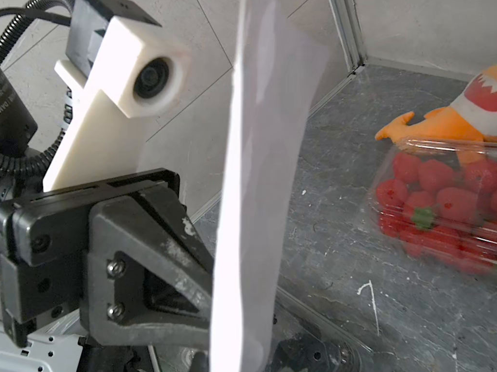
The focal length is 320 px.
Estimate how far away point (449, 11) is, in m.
0.559
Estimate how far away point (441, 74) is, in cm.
61.7
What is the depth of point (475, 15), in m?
0.526
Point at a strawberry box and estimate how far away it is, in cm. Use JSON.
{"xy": [481, 208], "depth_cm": 37.7}
